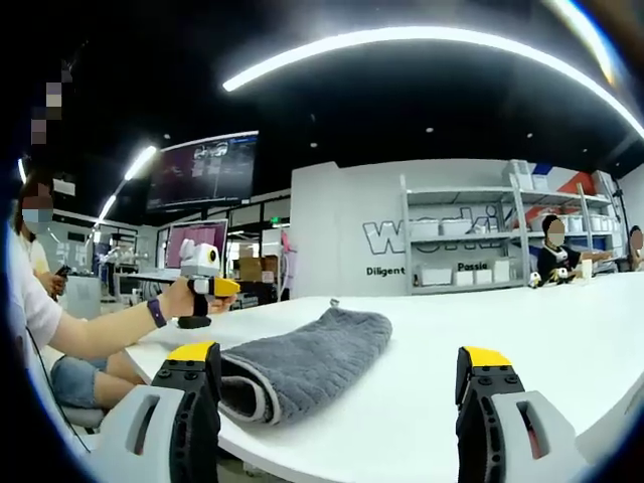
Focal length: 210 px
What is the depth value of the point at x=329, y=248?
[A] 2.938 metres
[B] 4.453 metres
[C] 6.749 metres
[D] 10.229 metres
[A]

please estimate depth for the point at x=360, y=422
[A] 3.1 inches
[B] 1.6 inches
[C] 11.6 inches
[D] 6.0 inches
[D]

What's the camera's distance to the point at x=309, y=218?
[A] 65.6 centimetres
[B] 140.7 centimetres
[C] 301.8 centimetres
[C]

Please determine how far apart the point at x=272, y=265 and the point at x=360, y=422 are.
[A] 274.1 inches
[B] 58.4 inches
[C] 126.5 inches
[C]

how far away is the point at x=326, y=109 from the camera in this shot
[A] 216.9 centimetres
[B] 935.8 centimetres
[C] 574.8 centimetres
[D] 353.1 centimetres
[A]

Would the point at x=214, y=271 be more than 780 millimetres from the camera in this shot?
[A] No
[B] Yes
[A]

